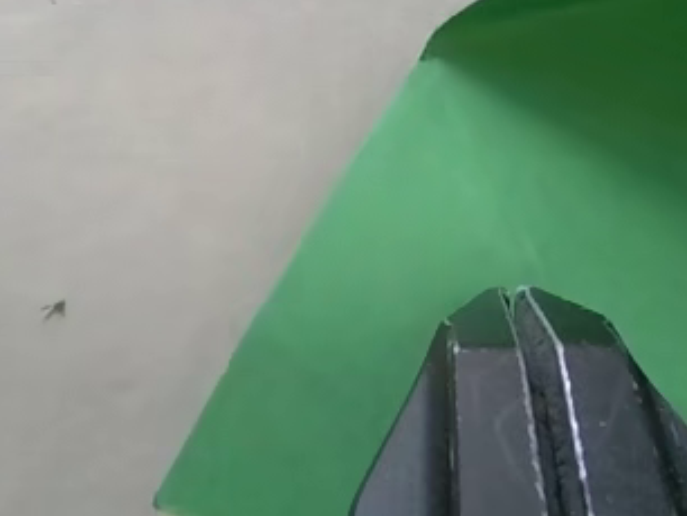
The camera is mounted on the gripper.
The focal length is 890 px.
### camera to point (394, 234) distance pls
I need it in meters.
0.109 meters

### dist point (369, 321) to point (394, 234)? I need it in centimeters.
1.3 centimeters

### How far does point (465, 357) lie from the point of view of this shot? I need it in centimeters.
7.3 centimeters

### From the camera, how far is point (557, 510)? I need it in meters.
0.060 meters

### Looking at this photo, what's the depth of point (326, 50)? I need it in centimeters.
14.6 centimeters

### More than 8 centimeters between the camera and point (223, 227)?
yes

